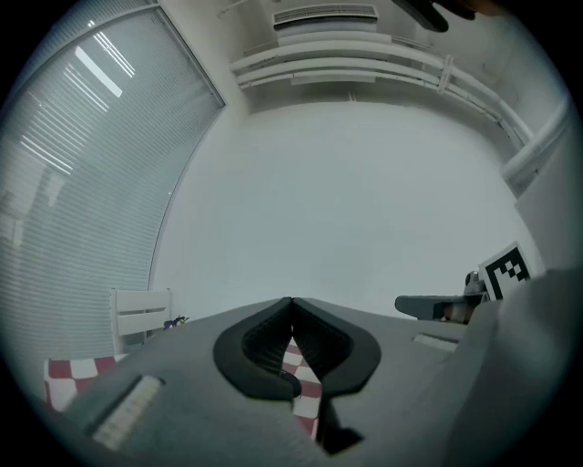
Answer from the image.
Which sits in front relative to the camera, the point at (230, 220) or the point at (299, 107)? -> The point at (230, 220).
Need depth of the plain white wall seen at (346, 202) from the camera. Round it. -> 69 centimetres.
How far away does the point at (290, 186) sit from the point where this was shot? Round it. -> 78 centimetres.
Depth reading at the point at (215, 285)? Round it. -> 72 centimetres.
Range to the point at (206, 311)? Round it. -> 69 centimetres.
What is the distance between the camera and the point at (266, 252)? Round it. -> 71 centimetres.
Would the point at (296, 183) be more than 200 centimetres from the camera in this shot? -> No.
